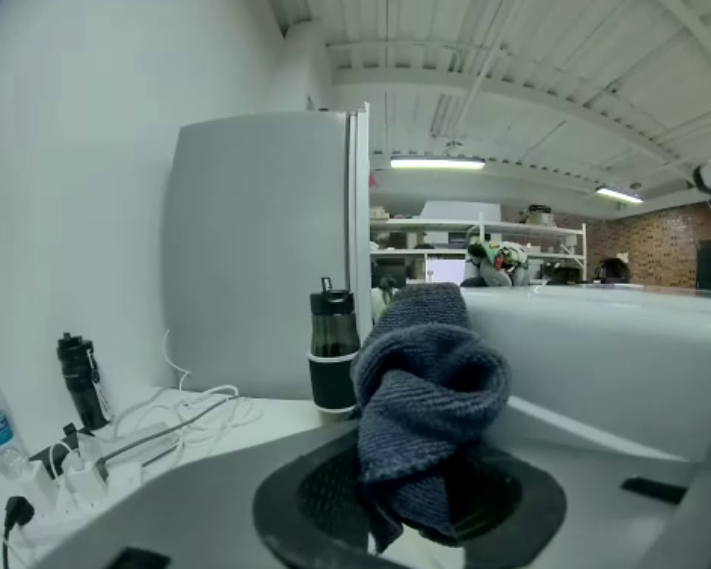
What is the depth value of the spot at pixel (541, 148)? Report lengths in m. Roughly is fine.
=> The camera sees the spot at pixel (541, 148) at a depth of 2.3 m.
Say the depth of the spot at pixel (216, 340). Report lengths in m. Roughly is fine.
=> From where the picture was taken, the spot at pixel (216, 340) is about 0.6 m away.
Looking at this photo, what's the depth of the spot at pixel (461, 119)? Report lengths in m. Roughly is fine.
=> The distance from the camera to the spot at pixel (461, 119) is 2.1 m.
Looking at this photo, would you say the spot at pixel (470, 119) is nearer to the camera than the spot at pixel (437, 322)? (yes/no)
=> no
Looking at this photo, what's the depth of the spot at pixel (382, 169)? Report lengths in m. Roughly is fine.
=> From the viewpoint of this photo, the spot at pixel (382, 169) is 3.3 m away.
Is the gap between the camera and the spot at pixel (236, 150) smaller than 0.3 m? (yes/no)
=> no
Please determine how far apart the spot at pixel (461, 119) and the spot at pixel (541, 148) are. Report lengths in m. Roughly is fine.
=> The spot at pixel (461, 119) and the spot at pixel (541, 148) are 1.4 m apart.
